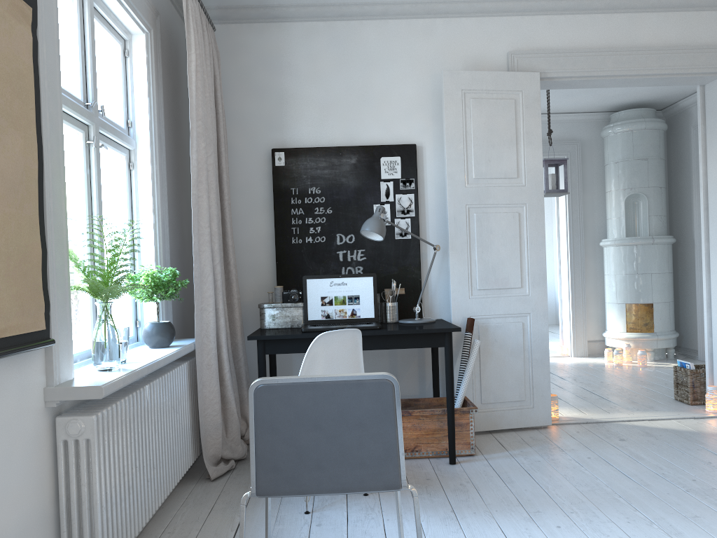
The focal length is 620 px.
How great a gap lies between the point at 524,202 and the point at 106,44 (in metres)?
2.62

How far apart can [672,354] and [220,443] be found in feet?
17.6

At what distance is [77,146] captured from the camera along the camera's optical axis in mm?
2600

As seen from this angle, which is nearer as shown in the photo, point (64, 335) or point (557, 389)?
point (64, 335)

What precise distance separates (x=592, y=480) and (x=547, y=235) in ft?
28.4

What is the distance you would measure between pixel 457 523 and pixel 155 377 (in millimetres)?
1455

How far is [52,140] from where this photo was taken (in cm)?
206

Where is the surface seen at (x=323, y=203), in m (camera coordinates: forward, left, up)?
(4.06, 0.23, 0.50)

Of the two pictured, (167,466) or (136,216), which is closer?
(167,466)

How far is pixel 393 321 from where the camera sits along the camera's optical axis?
3830 mm

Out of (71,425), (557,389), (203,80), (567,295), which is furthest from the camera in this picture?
(567,295)

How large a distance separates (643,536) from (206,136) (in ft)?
9.22

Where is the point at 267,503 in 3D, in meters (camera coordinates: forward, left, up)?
(2.23, 0.33, -0.80)

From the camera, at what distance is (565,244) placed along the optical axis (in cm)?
726

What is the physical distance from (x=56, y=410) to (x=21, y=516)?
1.17 ft

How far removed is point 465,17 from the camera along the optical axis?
13.6ft

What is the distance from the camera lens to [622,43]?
417 centimetres

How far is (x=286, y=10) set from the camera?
4.02 m

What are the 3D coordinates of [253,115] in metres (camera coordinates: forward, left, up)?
(4.10, 0.69, 1.09)

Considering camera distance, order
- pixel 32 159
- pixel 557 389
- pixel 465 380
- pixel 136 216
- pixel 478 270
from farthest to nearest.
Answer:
pixel 557 389, pixel 478 270, pixel 465 380, pixel 136 216, pixel 32 159

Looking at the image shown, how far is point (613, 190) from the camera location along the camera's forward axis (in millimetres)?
6865

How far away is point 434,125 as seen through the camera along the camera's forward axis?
414 centimetres
